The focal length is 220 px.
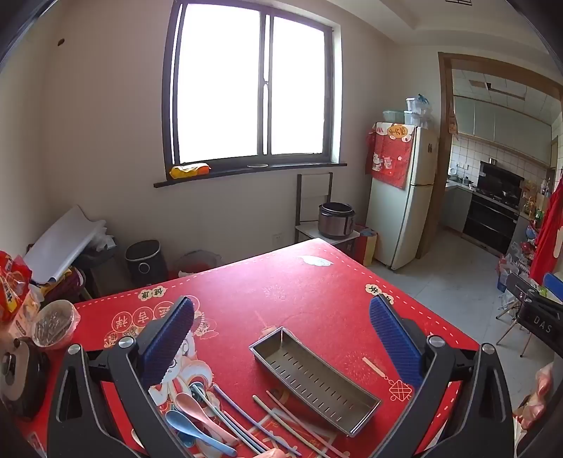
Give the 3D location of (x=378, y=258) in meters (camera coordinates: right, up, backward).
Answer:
(0.991, -0.237, -2.015)

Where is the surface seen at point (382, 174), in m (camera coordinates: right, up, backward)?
(0.931, 0.544, -1.756)

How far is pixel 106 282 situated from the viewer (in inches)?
39.31

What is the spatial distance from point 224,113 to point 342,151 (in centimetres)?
106.6

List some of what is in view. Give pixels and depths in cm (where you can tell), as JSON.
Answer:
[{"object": "red tablecloth", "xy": [281, 282], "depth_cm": 67.6}, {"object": "blue spoon", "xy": [190, 429]}, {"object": "plastic-covered bowl", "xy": [52, 323]}, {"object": "pink spoon", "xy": [200, 412], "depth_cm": 28.6}, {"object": "perforated steel utensil tray", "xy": [312, 377], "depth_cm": 37.8}]

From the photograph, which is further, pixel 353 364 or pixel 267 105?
pixel 267 105

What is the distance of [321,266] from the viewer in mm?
753

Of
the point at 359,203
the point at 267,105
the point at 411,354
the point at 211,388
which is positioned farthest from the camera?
the point at 359,203

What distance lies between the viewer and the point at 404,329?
0.257ft

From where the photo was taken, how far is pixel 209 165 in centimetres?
136.2

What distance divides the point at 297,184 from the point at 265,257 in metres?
0.996

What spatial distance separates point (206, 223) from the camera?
1389 millimetres

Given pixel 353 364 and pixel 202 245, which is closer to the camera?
pixel 353 364

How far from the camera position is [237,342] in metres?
0.462

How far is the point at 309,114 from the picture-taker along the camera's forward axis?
5.377 feet

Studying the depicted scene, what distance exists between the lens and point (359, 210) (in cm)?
217.5

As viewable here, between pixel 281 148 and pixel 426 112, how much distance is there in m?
1.357

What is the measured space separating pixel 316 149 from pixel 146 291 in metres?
1.726
